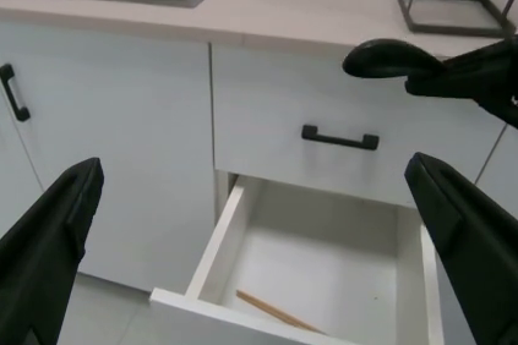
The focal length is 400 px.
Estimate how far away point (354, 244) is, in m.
0.767
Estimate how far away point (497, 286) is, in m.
0.087
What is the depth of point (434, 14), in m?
0.536
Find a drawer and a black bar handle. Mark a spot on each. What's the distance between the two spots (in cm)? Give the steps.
Drawer: at (283, 92), depth ≈ 54.0 cm
Black bar handle: at (370, 143), depth ≈ 53.6 cm
Offset in the image plane ≈ 13.5 cm
Depth offset = 54.0 - 53.6 = 0.4 cm
Total distance = √(offset in the image plane² + depth offset²) = √(13.5² + 0.4²) = 13.5 cm
